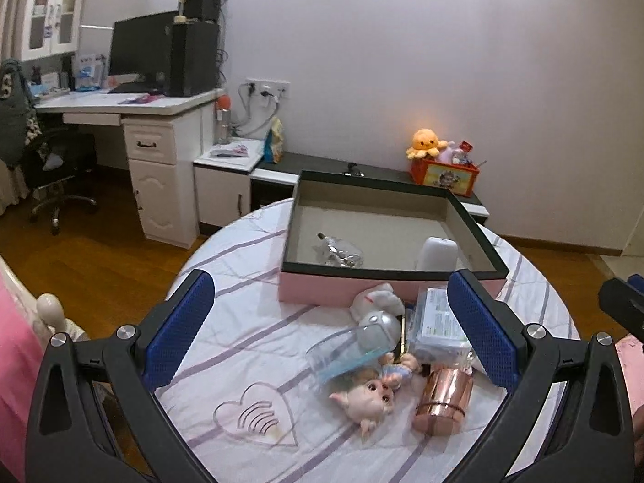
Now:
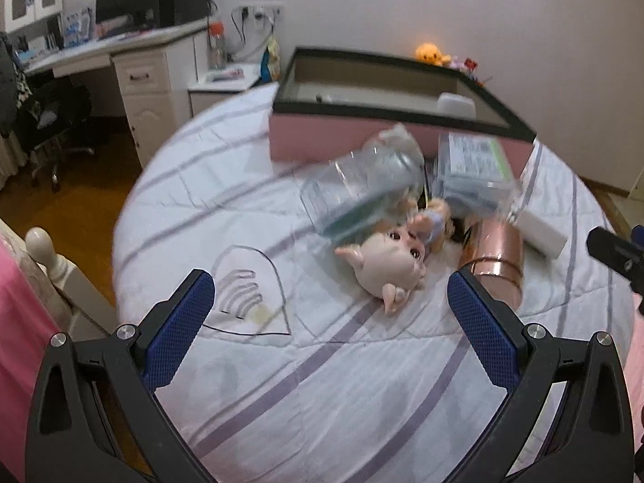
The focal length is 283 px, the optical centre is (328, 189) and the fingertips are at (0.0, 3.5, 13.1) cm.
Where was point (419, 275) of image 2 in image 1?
[387, 413]
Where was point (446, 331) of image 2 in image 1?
[405, 444]
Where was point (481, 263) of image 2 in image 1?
[434, 406]
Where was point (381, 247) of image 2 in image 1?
[361, 397]
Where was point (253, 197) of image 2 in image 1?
[267, 340]
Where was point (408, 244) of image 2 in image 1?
[381, 393]
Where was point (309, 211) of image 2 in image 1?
[311, 363]
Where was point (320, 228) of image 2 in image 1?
[318, 377]
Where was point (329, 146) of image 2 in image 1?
[327, 296]
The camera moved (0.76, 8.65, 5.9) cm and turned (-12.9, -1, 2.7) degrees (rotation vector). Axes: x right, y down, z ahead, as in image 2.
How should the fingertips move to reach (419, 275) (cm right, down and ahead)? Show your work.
In image 1: (387, 413)
Lens distortion: too large to triangulate
Depth by eye ≈ 14.6 cm
Right of the camera ≈ 5.1 cm
Down from the camera ≈ 4.8 cm
From the fingertips = (right, down, depth) - fingertips = (5.1, 4.8, 14.6) - (0.0, 3.5, 13.1) = (5.1, 1.3, 1.5) cm
Between the fingers? no
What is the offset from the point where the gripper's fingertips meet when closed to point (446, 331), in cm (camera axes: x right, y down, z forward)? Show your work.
In image 1: (405, 444)
Lens distortion: too large to triangulate
Depth by eye ≈ 13.9 cm
Right of the camera ≈ 6.9 cm
Down from the camera ≈ 8.3 cm
From the fingertips = (right, down, depth) - fingertips = (6.9, 8.3, 13.9) - (0.0, 3.5, 13.1) = (6.9, 4.8, 0.8) cm
Between the fingers? no
